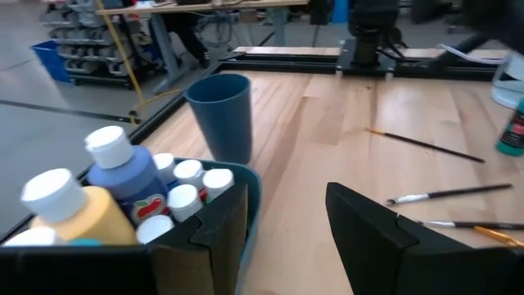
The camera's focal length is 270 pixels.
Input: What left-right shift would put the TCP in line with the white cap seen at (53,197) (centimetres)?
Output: 13.4 centimetres to the left.
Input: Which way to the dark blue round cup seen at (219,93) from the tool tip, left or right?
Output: Left.
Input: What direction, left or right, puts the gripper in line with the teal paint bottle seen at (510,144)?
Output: Right.
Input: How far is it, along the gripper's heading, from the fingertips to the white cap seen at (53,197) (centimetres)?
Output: 3.8 centimetres.
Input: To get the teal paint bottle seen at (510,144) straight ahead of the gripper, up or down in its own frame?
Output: Down.
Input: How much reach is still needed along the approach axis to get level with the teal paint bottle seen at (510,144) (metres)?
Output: 0.242 metres.
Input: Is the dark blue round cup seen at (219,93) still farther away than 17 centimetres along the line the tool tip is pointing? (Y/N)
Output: Y.
